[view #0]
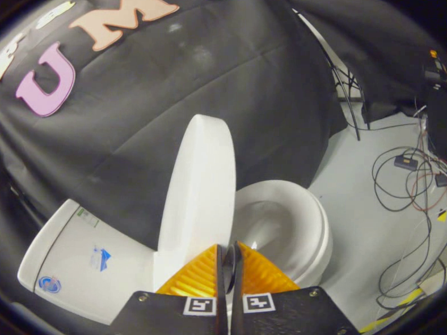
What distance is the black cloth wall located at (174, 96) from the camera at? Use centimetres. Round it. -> 58 centimetres
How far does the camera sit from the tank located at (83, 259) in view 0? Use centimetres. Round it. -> 27 centimetres
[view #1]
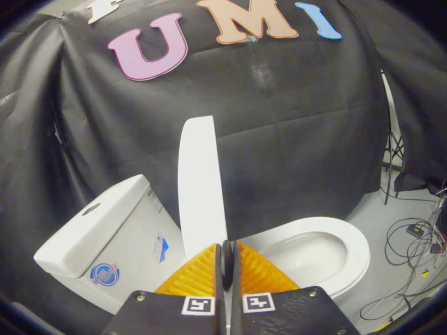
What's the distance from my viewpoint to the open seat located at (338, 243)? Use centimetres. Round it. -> 38 centimetres
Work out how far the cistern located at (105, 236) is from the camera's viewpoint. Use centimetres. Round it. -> 21 centimetres
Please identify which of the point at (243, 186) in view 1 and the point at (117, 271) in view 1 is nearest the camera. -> The point at (117, 271) in view 1
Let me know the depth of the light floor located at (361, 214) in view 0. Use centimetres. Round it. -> 55 centimetres
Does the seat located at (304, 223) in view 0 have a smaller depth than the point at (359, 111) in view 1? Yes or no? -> Yes
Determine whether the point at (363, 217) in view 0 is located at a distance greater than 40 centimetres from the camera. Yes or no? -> Yes
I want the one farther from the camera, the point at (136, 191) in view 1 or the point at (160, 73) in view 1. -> The point at (160, 73) in view 1
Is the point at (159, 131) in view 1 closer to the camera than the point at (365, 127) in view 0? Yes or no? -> Yes
